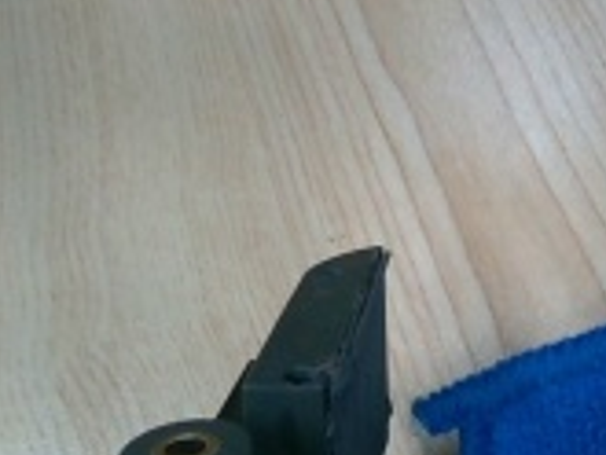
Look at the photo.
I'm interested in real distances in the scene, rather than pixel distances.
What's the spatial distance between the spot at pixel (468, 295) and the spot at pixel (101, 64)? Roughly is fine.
Roughly 0.08 meters.
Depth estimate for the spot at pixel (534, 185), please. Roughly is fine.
Roughly 0.13 meters.
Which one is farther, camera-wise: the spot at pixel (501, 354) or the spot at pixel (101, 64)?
The spot at pixel (101, 64).
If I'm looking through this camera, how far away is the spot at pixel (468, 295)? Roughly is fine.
Roughly 0.13 meters.
